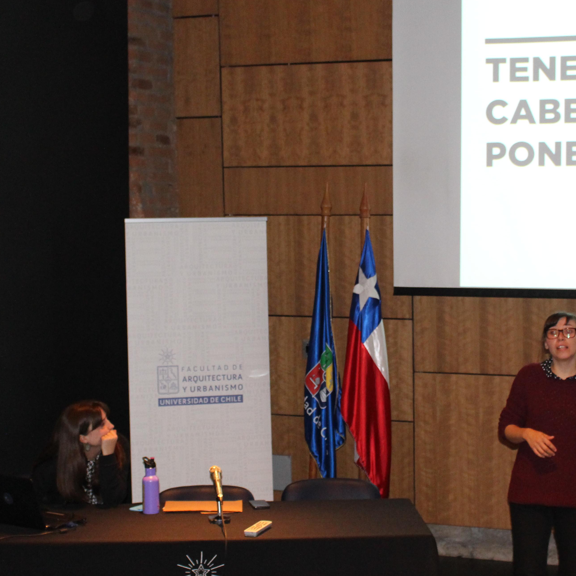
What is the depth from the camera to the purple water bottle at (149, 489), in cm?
388.5
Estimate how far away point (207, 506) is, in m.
3.959
